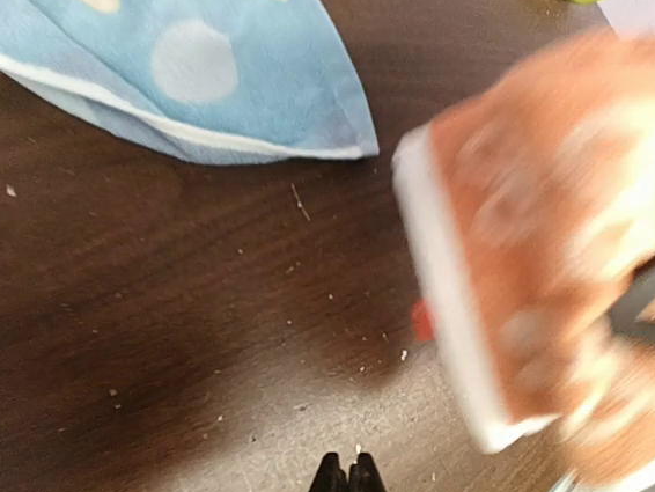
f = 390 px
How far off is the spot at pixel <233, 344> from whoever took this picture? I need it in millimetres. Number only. 153
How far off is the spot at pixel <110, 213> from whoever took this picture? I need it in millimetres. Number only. 143
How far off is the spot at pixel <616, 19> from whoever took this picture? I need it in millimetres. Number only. 444
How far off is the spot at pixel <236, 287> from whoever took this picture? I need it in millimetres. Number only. 159
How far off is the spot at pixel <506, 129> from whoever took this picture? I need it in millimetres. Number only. 93
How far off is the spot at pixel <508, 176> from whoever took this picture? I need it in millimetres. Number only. 94
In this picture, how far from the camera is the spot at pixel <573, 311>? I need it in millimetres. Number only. 85
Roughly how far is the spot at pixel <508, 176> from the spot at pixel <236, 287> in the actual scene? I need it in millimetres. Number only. 113
